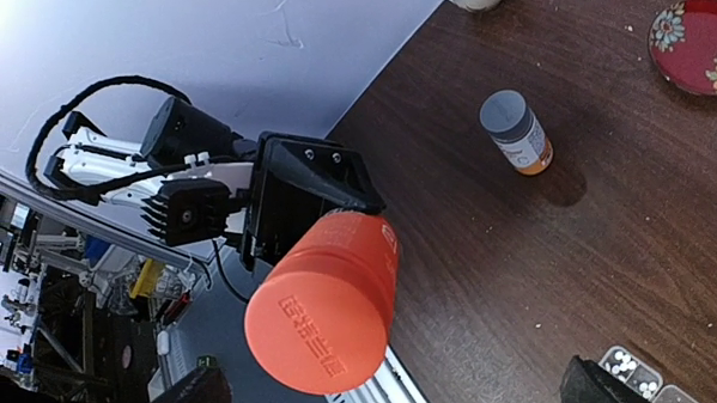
> Which direction, right or left, is a sideways-moving arm going if it passes over the grey cap seen at [506, 114] before the orange bottle seen at [320, 313]?
left
> If the picture loses rows of pixels from its bottom, does the orange bottle seen at [320, 313] outlast the grey cap seen at [506, 114]?
no
> Discarding the one that sits lower in the picture, which of the orange bottle seen at [320, 313] or the grey cap seen at [506, 114] is kept?
the grey cap
> Turn the picture upside down. Is the orange bottle seen at [320, 313] now to the right or left of the grey cap seen at [506, 114]?
right
